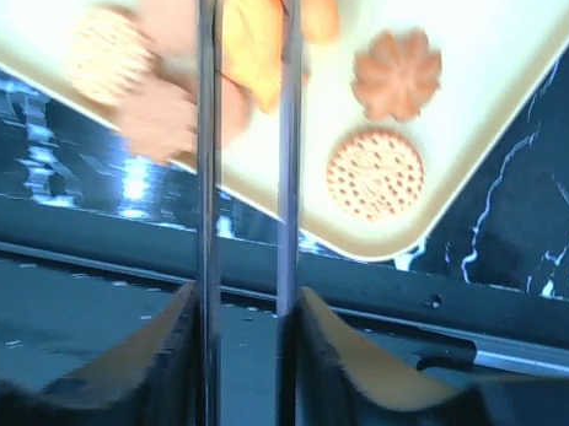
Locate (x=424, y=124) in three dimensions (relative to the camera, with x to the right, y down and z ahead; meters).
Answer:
(0.071, -0.045, 0.253)

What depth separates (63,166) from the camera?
0.276 meters

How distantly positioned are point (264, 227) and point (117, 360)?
0.645 feet

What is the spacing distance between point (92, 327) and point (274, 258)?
130 mm

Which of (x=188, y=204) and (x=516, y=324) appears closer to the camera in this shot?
(x=188, y=204)

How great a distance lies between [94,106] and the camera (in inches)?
9.94

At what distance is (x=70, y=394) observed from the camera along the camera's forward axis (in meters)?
0.065

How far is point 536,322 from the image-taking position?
0.306 meters

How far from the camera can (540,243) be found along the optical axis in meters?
0.274

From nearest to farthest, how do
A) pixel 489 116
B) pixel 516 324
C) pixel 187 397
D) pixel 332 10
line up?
1. pixel 187 397
2. pixel 332 10
3. pixel 489 116
4. pixel 516 324

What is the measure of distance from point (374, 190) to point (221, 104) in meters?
0.092

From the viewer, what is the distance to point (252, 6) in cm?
22.7

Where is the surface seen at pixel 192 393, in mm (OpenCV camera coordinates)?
(-23, 45, 116)

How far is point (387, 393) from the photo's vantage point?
7.0 cm

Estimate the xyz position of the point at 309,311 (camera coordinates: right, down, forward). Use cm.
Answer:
(0.6, 2.5, 12.0)

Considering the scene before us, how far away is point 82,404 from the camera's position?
0.062m

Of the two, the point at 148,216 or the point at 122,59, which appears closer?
the point at 122,59

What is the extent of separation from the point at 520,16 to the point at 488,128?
0.052m

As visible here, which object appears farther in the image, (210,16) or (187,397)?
(210,16)

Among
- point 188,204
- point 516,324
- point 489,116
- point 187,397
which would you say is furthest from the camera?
point 516,324

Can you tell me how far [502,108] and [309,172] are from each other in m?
0.101

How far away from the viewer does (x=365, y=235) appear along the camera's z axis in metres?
0.272
